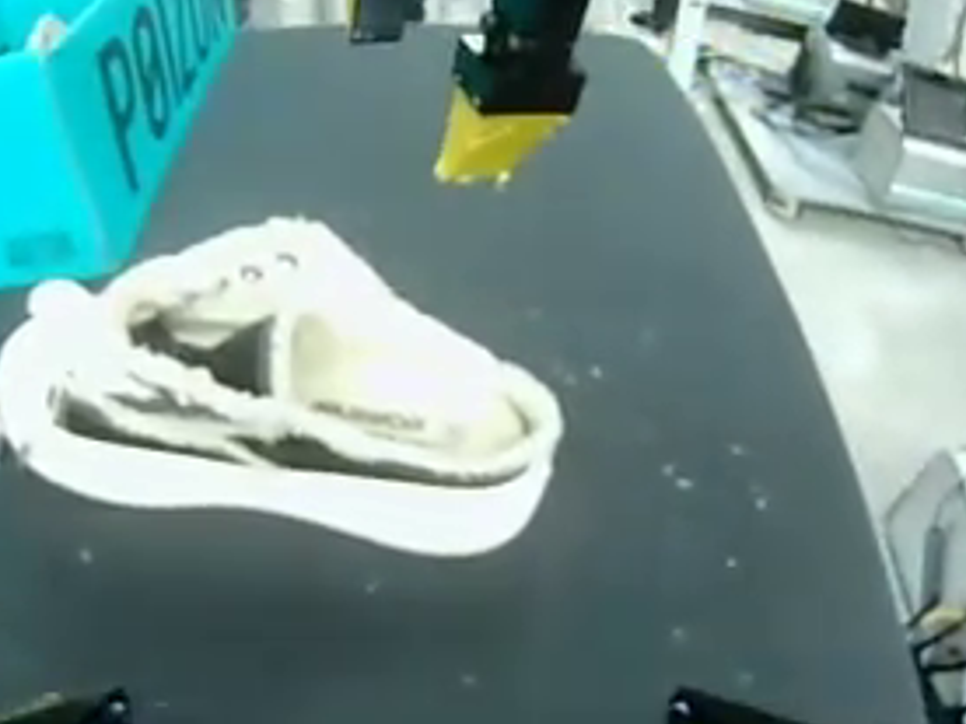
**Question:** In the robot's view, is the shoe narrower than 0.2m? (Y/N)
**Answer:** Y

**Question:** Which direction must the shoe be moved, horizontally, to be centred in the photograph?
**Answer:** right

